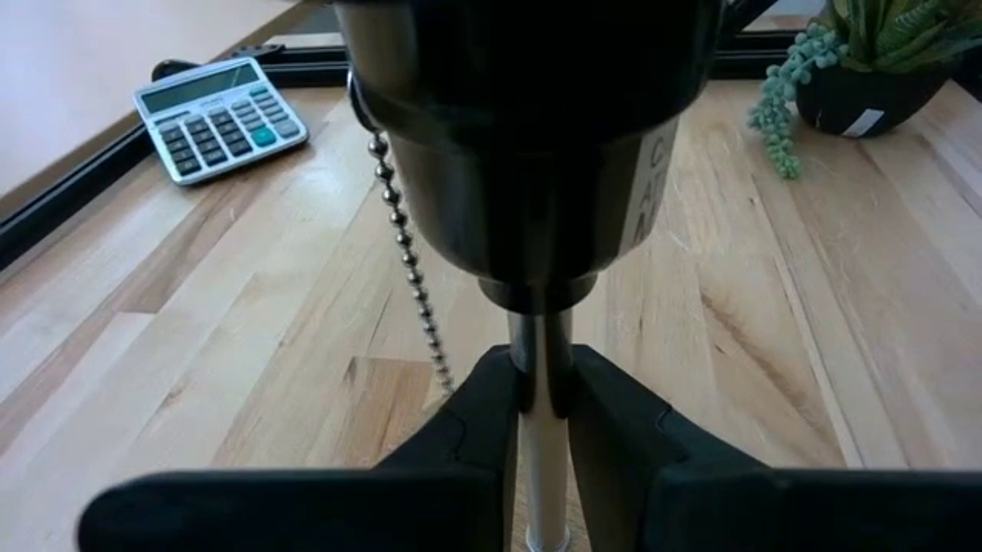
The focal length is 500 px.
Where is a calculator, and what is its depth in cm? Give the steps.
Position in the image: (223, 121)
Edge pixels: (154, 142), (278, 92)
Size in the image = sqrt((278 - 154)^2 + (142 - 92)^2) = 134 px
Real size: about 11.9 cm
Depth = focal length * real size / size in the image = 500 * 11.9 / 134 = 44.4 cm
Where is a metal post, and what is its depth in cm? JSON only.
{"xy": [540, 330], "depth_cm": 8.3}
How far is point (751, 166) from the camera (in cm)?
36.8
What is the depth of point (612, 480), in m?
0.072
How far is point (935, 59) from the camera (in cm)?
31.6
